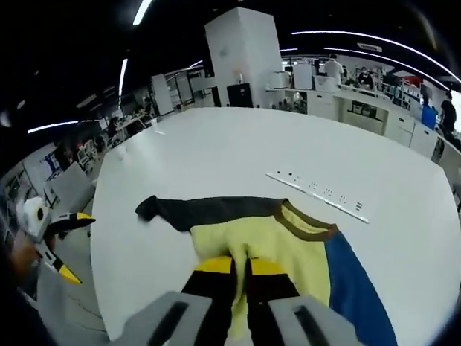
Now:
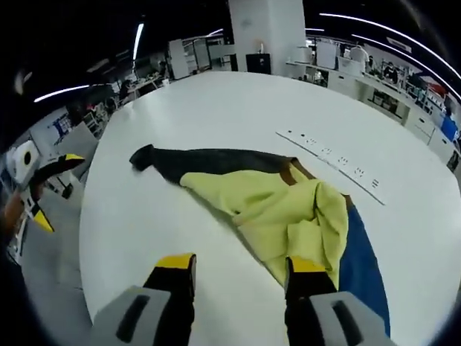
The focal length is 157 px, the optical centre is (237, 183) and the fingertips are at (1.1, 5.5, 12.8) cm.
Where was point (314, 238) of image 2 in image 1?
[308, 267]
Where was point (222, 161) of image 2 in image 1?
[223, 209]
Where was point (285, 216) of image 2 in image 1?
[283, 253]
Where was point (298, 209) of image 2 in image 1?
[292, 247]
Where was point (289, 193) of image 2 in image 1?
[284, 232]
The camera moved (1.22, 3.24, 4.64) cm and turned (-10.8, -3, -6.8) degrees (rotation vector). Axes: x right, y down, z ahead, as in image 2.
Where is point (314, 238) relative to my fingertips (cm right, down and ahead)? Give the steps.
In image 1: (308, 267)
Lens distortion: too large to triangulate
Depth ≈ 15.2 cm
Right of the camera ≈ 8.6 cm
Down from the camera ≈ 6.1 cm
From the fingertips = (right, down, depth) - fingertips = (8.6, 6.1, 15.2) - (1.1, 5.5, 12.8) = (7.5, 0.6, 2.4) cm
Between the fingers? no
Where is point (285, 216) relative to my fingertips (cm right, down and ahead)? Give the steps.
In image 1: (283, 253)
Lens distortion: too large to triangulate
Depth ≈ 17.3 cm
Right of the camera ≈ 5.5 cm
Down from the camera ≈ 3.8 cm
From the fingertips = (right, down, depth) - fingertips = (5.5, 3.8, 17.3) - (1.1, 5.5, 12.8) = (4.4, -1.7, 4.5) cm
Between the fingers? no
